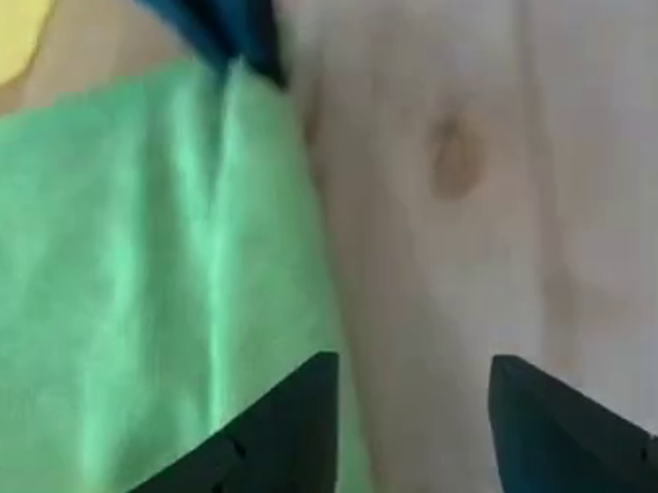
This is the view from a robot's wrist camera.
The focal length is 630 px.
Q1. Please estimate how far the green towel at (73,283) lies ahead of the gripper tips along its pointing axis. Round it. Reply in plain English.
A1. 12 centimetres from the fingertips.

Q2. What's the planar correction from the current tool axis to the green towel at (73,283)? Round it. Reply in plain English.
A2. You'd move 12 centimetres to the left and 3 centimetres down.

